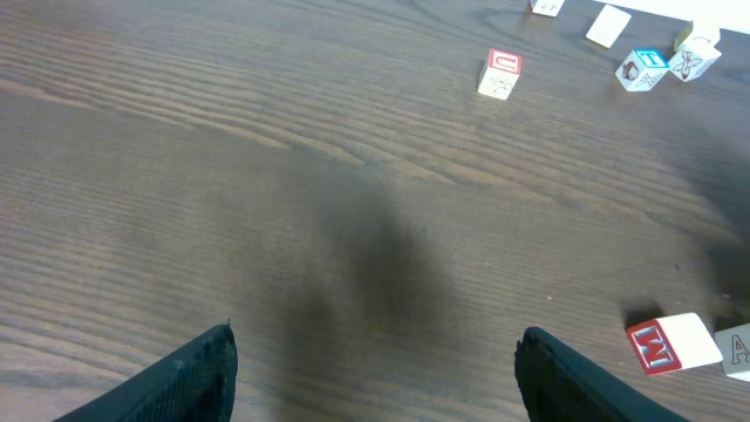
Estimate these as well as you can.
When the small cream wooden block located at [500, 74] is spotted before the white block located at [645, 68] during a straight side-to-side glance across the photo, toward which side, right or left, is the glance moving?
Right
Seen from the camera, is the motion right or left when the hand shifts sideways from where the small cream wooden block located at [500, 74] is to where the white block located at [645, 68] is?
Right
